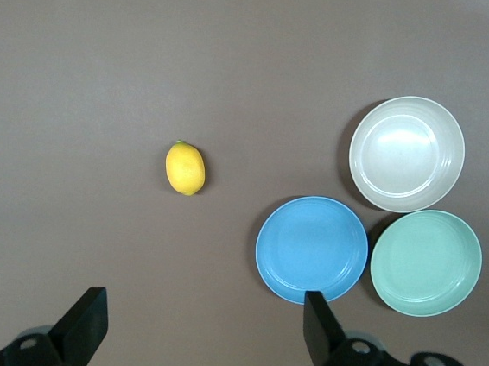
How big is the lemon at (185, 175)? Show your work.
Real span ≈ 8.4 cm
Edges: (185, 142), (185, 194)
Span in the image = 194 − 142 = 52 px
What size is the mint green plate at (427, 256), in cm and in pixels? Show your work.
Real span ≈ 19.6 cm
Edges: (371, 263), (480, 263)
Span in the image = 480 − 371 = 109 px
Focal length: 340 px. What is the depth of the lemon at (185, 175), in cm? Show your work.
Distance = focal length × real span / span in the image = 340 × 8.4 / 52 = 54.9 cm
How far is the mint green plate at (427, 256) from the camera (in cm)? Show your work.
Distance = focal length × real span / span in the image = 340 × 19.6 / 109 = 61.1 cm
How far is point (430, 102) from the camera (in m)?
0.553
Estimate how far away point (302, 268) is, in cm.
60.7
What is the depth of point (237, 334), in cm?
63.0
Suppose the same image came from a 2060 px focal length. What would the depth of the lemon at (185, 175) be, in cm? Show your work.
Distance = focal length × real span / span in the image = 2060 × 8.4 / 52 = 332.8 cm
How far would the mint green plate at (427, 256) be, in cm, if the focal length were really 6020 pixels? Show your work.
Distance = focal length × real span / span in the image = 6020 × 19.6 / 109 = 1082.5 cm
